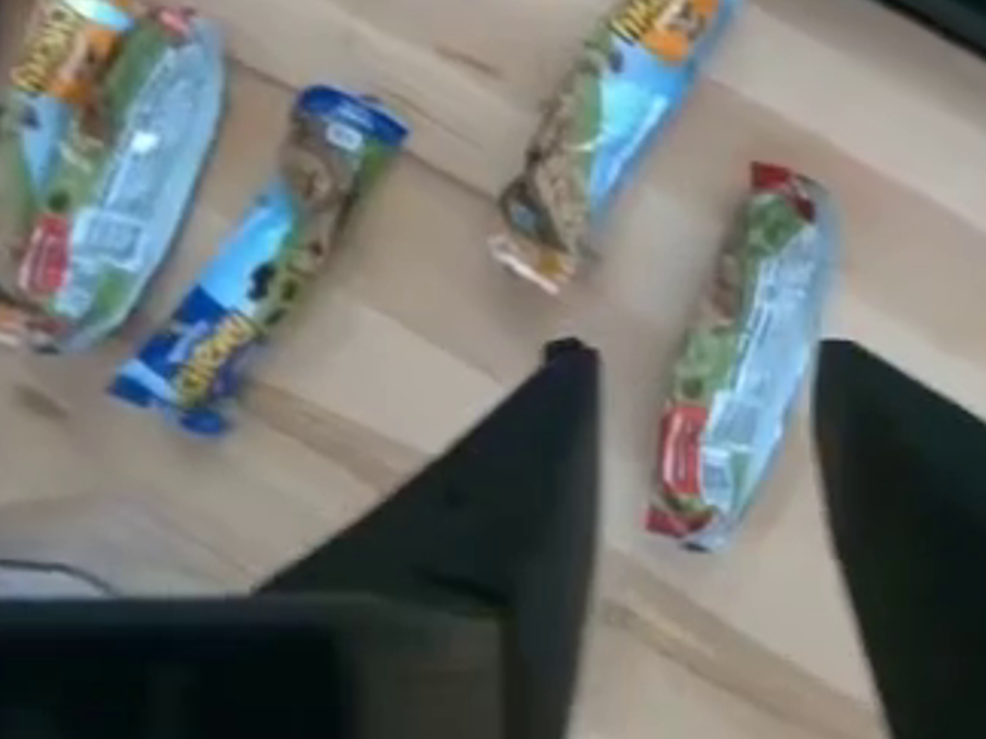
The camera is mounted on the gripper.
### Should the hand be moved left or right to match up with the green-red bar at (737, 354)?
For the green-red bar at (737, 354), it's right.

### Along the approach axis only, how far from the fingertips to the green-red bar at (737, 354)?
About 19.5 centimeters, forward only.

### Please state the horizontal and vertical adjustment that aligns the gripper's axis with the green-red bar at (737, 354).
The gripper should go 2.3 centimeters to the right and 9.9 centimeters down.

